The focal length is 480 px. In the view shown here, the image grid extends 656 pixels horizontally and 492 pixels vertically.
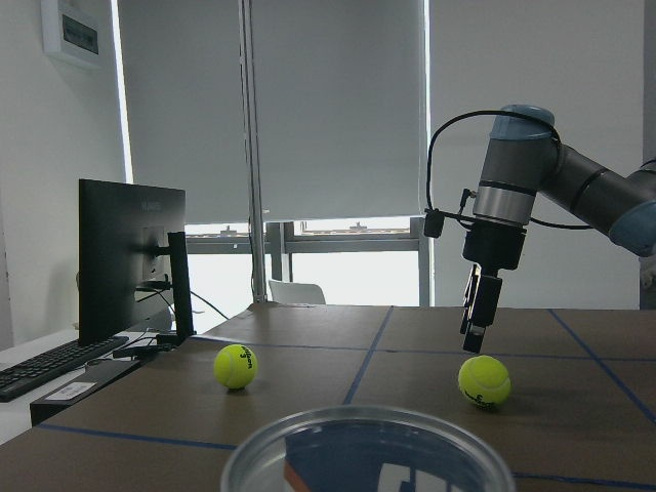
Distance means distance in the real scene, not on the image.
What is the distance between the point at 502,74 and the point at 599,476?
215.1 cm

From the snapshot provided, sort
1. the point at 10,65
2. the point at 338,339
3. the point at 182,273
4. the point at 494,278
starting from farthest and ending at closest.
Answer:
the point at 10,65 > the point at 182,273 > the point at 338,339 > the point at 494,278

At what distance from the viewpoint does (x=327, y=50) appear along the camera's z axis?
2.497 m

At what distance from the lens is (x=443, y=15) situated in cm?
230.4

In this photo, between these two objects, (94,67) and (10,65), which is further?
(94,67)

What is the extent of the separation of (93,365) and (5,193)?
137.2cm

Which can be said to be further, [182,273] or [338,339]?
[182,273]

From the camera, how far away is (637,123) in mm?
2154

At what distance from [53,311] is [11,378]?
1289 millimetres

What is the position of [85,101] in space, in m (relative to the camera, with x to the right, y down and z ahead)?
(-1.253, -0.755, 2.453)

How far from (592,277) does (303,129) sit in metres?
1.619

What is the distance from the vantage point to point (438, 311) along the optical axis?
4.022ft

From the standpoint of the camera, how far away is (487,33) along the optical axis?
7.441 ft

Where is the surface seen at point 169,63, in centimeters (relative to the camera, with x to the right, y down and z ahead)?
(-89.6, -104.7, 268.9)

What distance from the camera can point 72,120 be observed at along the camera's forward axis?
7.731ft

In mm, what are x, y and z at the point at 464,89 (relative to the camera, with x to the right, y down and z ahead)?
(665, -771, 2316)

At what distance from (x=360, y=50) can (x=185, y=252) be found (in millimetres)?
1754

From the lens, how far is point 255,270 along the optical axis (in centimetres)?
138.5

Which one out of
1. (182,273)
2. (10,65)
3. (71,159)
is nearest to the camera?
(182,273)

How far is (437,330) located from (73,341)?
102.2 centimetres

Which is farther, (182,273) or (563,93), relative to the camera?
(563,93)

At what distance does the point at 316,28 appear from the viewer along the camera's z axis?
2498mm

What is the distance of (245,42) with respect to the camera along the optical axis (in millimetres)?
1324
